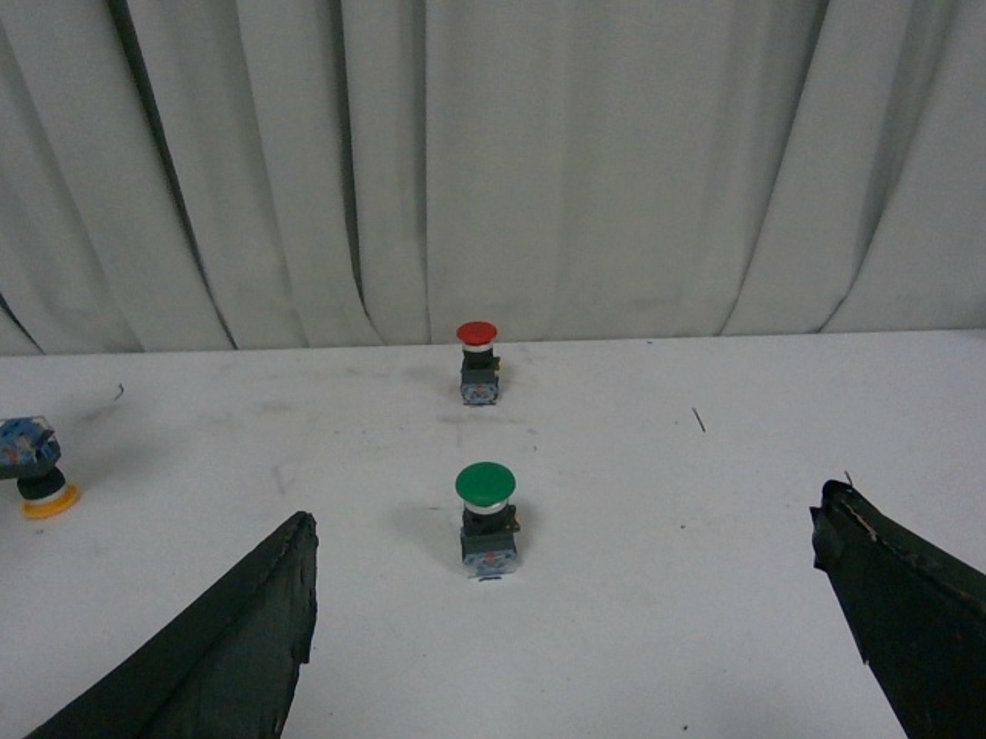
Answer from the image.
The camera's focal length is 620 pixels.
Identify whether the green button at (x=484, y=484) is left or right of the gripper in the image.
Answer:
left
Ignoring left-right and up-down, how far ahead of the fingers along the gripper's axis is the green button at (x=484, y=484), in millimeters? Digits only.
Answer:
230
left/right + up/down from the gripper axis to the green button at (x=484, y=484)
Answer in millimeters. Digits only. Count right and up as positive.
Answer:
-15, -186
